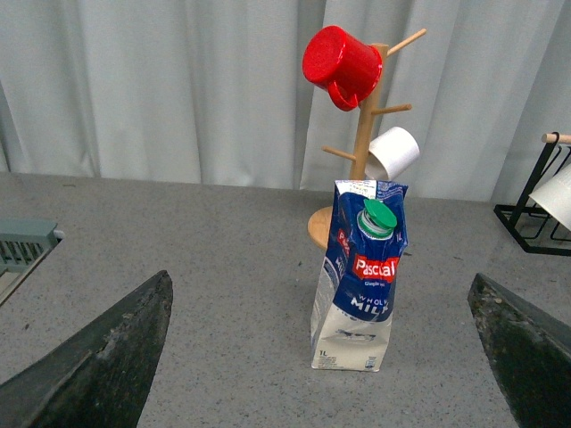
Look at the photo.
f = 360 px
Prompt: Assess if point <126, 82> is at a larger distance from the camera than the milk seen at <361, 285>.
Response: Yes.

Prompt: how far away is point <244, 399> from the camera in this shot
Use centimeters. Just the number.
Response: 35.2

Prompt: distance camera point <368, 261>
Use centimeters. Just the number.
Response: 28.7

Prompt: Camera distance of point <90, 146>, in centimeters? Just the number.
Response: 69.4

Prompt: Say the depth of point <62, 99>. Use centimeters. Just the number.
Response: 64.3

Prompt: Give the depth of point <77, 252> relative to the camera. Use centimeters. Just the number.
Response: 52.4

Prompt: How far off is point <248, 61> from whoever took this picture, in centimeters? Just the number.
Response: 58.6

